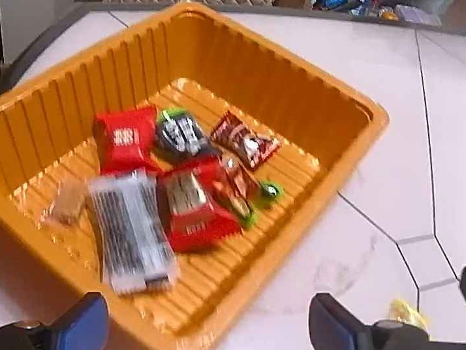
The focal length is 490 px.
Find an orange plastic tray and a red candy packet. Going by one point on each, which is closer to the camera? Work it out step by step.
Orange plastic tray: pixel (188, 57), depth ≈ 44.5 cm
Red candy packet: pixel (123, 134), depth ≈ 35.7 cm
Compare the depths: 35.7 < 44.5
Closer: red candy packet
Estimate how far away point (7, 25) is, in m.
1.38
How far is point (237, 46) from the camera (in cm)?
41.8
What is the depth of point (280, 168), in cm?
40.2
